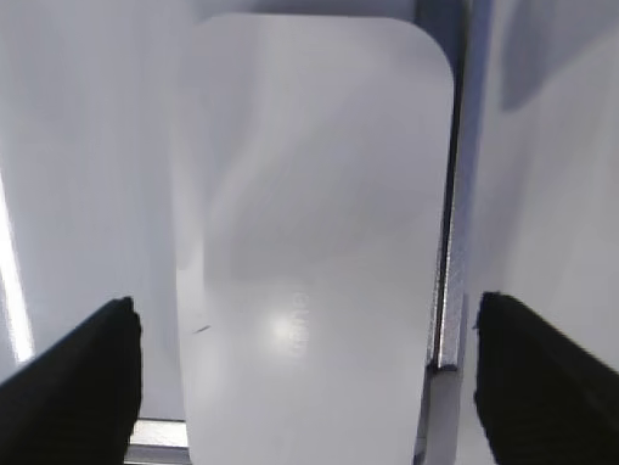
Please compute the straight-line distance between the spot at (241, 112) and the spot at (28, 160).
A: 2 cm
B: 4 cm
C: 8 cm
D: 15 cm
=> C
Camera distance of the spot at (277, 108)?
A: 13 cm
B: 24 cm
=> A
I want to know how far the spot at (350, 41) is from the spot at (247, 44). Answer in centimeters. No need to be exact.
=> 2 cm
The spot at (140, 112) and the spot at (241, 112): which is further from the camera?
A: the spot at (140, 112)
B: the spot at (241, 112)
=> A
